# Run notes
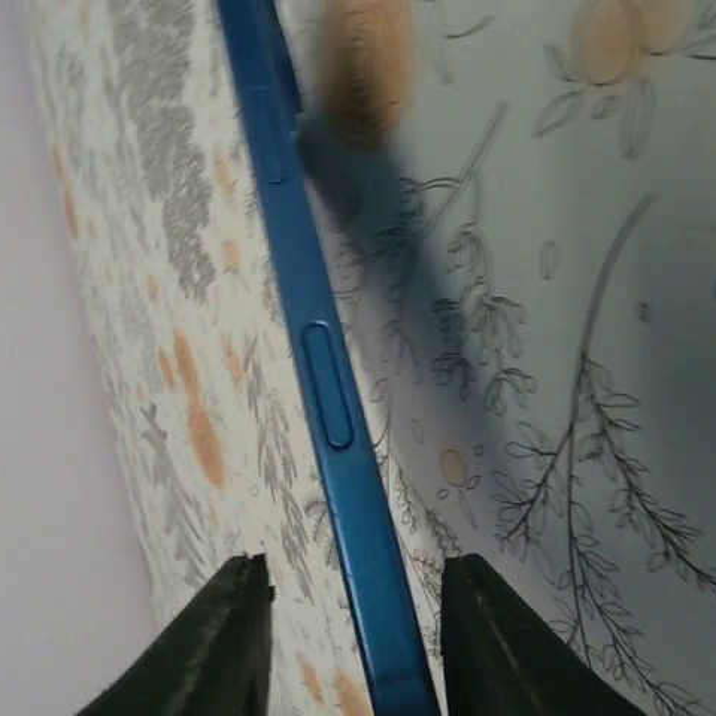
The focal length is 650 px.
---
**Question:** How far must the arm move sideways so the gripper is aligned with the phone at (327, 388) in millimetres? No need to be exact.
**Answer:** 4 mm to the left

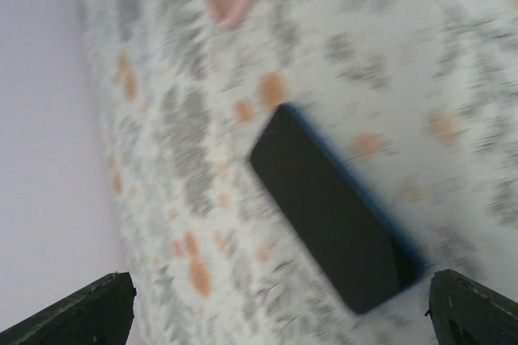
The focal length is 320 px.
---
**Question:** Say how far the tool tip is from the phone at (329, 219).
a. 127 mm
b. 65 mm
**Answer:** a.

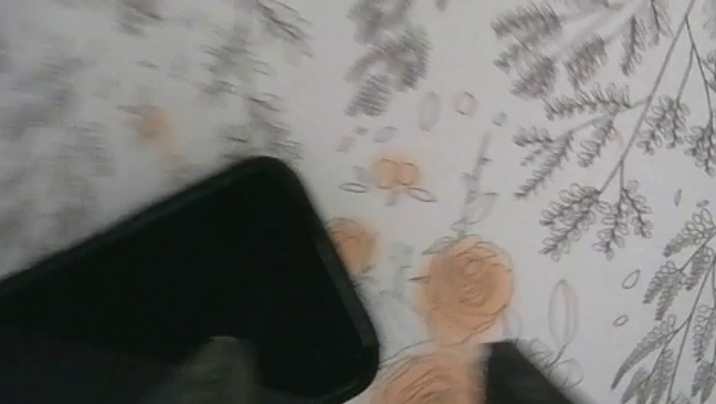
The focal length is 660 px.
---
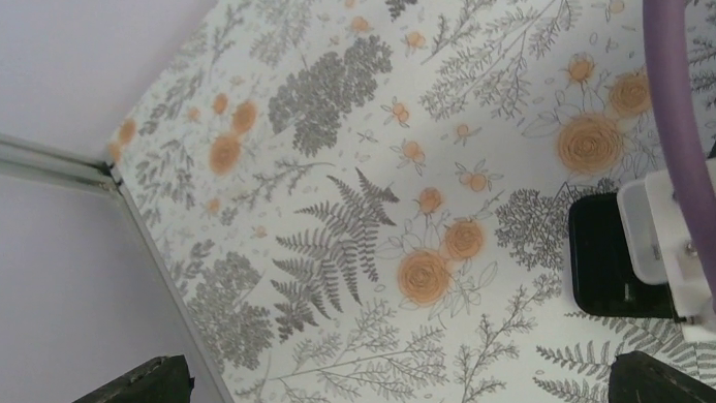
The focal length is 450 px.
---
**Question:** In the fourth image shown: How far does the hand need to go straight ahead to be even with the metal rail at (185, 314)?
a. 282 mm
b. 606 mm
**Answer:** a.

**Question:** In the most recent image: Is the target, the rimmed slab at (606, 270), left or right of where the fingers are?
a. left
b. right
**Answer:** b.

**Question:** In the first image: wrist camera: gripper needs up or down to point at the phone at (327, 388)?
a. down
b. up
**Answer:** b.

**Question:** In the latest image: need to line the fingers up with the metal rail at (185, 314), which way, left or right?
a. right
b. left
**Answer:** b.

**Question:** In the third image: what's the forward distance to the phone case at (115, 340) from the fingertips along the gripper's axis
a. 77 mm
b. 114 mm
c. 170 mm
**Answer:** a.

